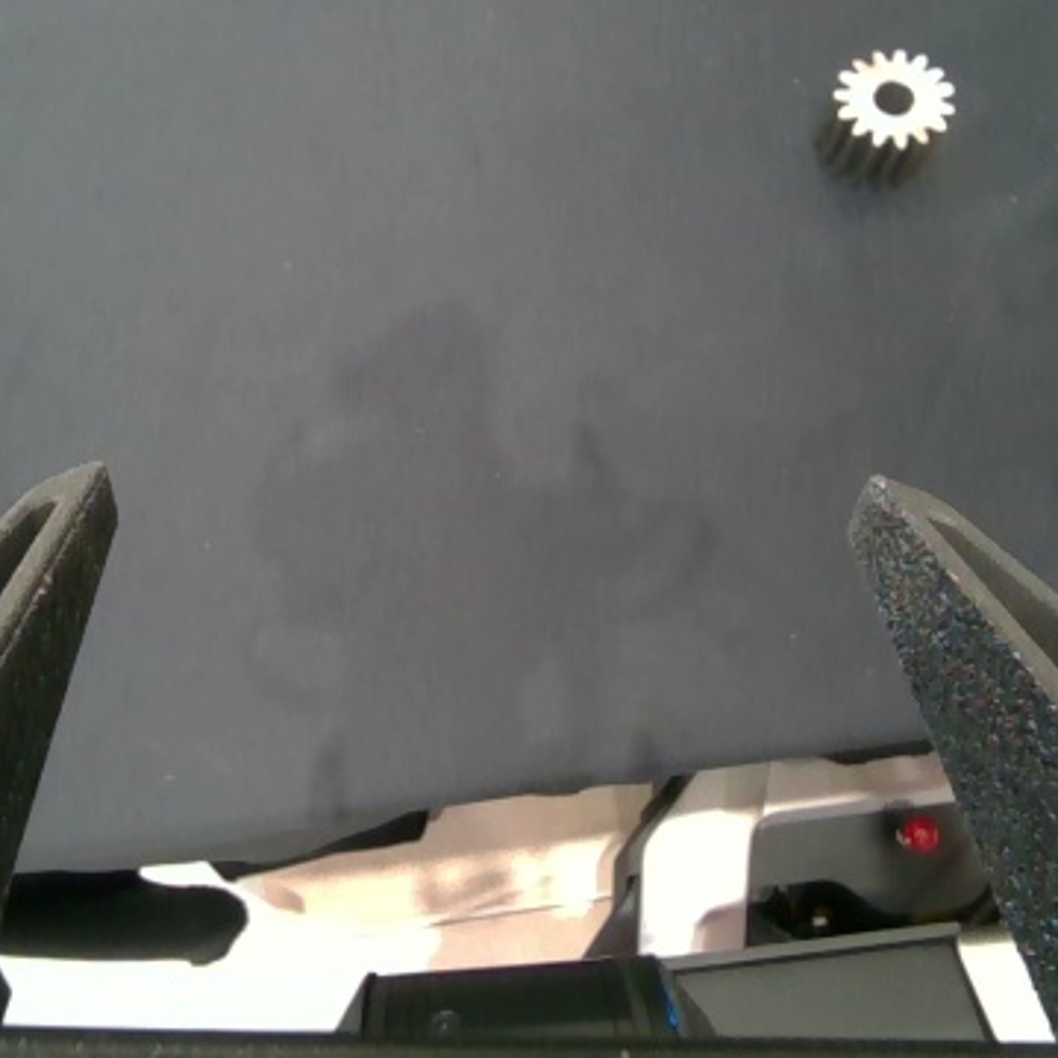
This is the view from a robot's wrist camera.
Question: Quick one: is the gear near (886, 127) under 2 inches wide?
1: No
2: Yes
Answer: 2

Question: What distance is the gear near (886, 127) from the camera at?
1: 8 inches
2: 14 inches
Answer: 2

